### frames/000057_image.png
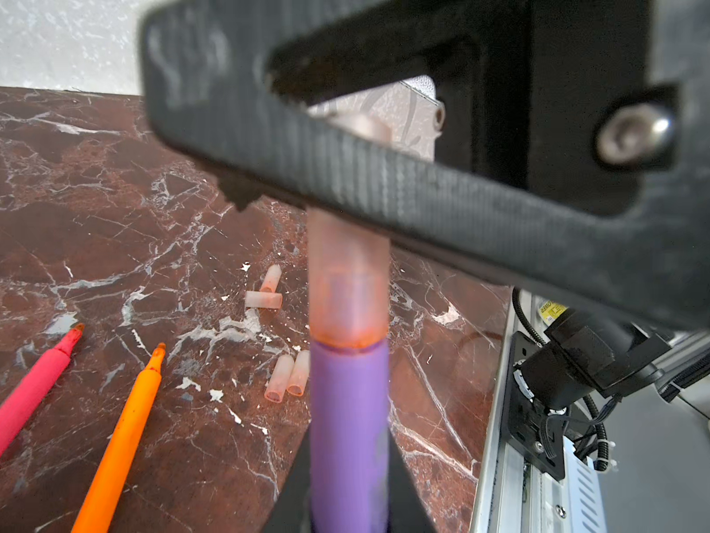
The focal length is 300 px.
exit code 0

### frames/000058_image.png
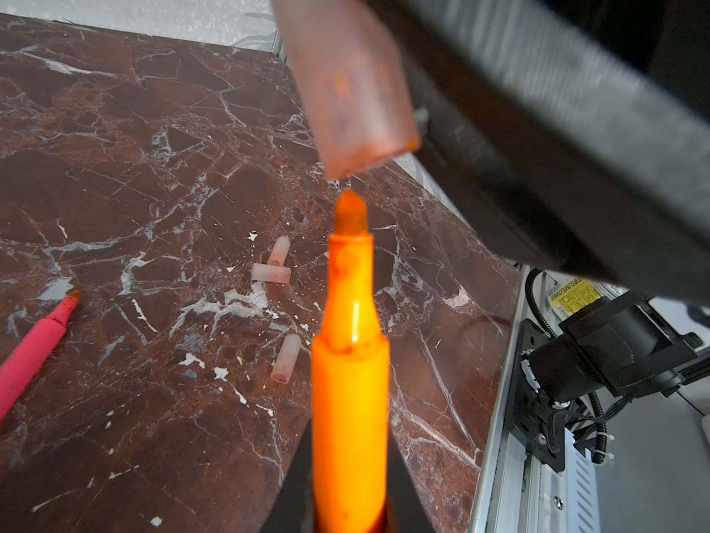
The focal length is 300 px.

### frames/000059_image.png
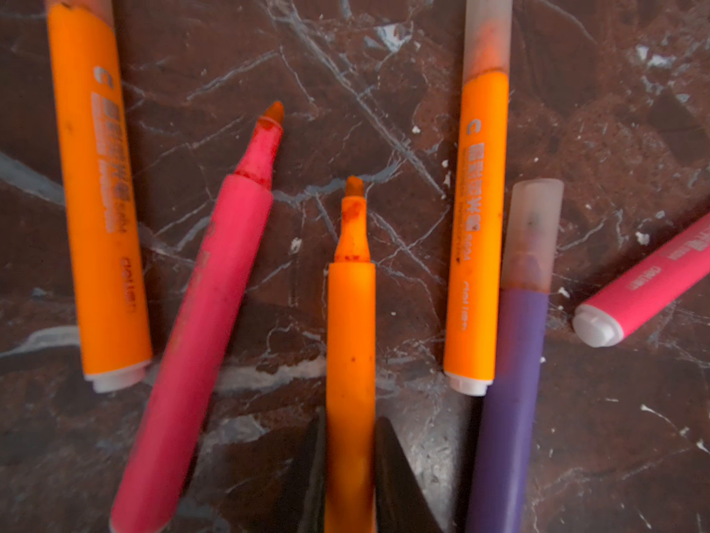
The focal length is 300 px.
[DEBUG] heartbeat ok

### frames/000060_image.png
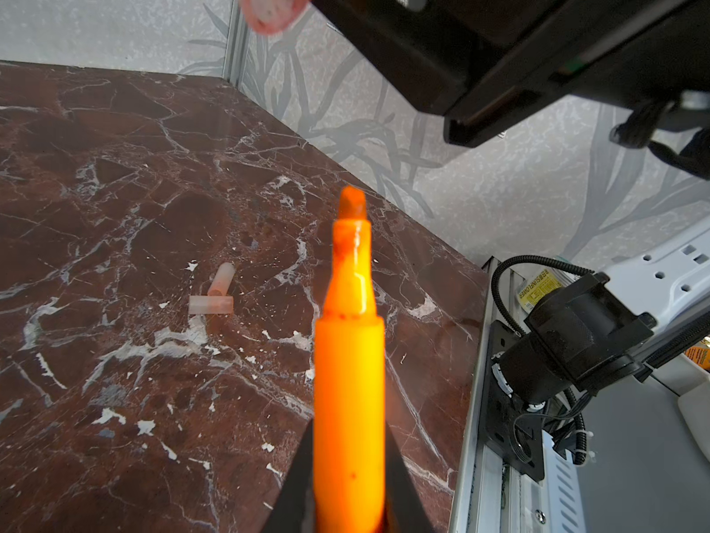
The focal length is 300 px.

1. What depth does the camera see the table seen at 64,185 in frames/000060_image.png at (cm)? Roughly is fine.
29
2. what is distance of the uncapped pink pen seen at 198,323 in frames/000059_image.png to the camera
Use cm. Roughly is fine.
8
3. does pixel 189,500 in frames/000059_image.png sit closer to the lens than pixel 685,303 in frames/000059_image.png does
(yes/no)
yes
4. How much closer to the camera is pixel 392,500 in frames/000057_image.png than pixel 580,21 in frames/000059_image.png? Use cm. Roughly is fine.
6
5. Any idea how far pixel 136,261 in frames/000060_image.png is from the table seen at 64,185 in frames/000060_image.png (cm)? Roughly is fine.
12
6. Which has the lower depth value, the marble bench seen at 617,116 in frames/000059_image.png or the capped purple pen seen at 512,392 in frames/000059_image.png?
capped purple pen
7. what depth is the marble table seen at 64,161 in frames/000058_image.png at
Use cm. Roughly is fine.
27
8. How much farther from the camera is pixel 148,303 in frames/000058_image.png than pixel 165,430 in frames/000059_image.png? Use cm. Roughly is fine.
15
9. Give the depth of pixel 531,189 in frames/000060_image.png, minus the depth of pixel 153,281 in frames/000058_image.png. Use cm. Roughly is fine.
33
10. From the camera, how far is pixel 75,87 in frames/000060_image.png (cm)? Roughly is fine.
41
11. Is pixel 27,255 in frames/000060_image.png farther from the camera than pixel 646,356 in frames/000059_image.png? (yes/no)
yes
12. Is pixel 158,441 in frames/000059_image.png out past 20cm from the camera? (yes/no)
no
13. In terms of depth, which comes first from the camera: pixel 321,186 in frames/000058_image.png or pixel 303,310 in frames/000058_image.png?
pixel 303,310 in frames/000058_image.png
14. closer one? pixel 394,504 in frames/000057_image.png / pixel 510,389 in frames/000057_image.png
pixel 394,504 in frames/000057_image.png
